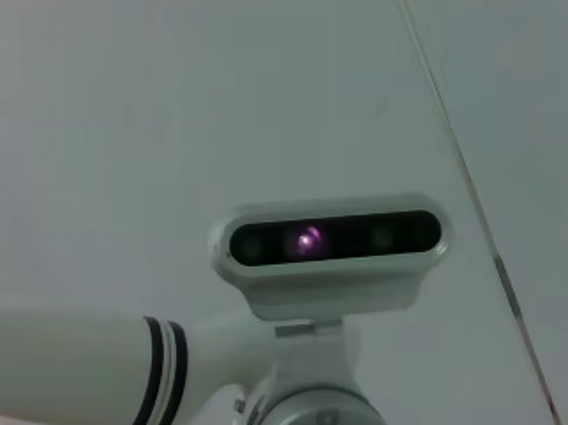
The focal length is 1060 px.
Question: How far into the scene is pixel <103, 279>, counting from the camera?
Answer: Roughly 765 mm.

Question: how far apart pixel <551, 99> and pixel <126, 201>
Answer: Roughly 306 mm.

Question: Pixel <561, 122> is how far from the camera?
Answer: Roughly 731 mm.

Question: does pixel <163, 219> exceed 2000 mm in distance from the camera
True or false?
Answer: False.

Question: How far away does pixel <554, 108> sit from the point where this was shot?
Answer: Roughly 731 mm.

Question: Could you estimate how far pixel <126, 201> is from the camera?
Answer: Roughly 761 mm.

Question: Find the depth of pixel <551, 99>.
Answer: Roughly 731 mm.

